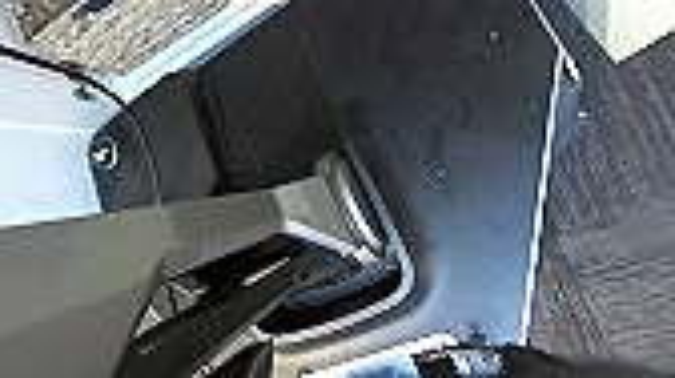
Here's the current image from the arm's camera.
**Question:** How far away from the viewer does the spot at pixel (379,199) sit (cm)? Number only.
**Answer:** 37.8

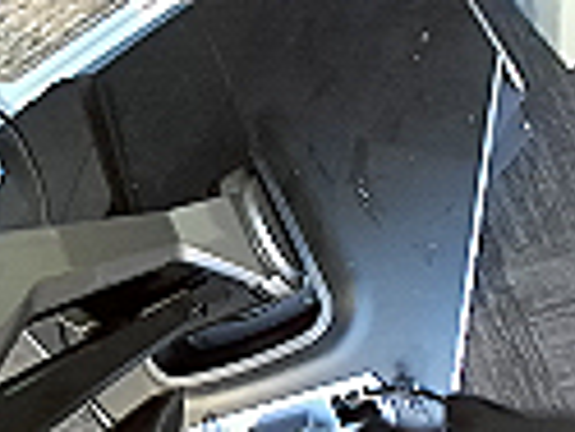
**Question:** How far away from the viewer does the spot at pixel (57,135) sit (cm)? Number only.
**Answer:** 50.5

